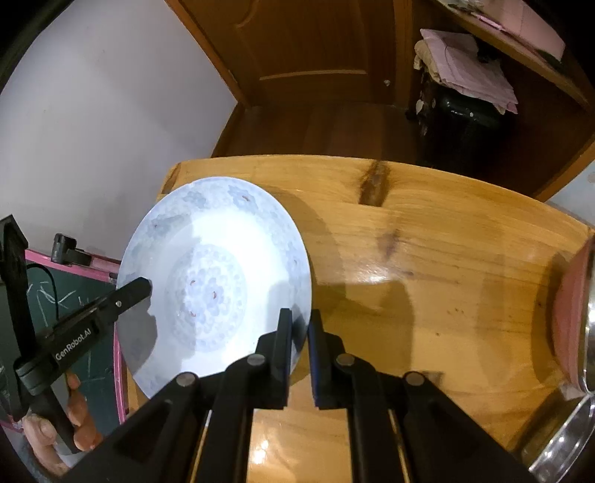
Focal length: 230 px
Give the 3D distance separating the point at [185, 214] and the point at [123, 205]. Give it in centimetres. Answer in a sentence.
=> In the real scene, the point at [185, 214] and the point at [123, 205] are separated by 69.7 centimetres, point to point.
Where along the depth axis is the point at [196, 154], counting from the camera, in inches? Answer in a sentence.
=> The point at [196, 154] lies at roughly 35.6 inches from the camera.
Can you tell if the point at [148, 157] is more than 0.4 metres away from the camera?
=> Yes
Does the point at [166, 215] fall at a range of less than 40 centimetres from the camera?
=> Yes
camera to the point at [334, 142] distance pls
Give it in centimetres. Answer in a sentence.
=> The point at [334, 142] lies at roughly 93.8 centimetres from the camera.
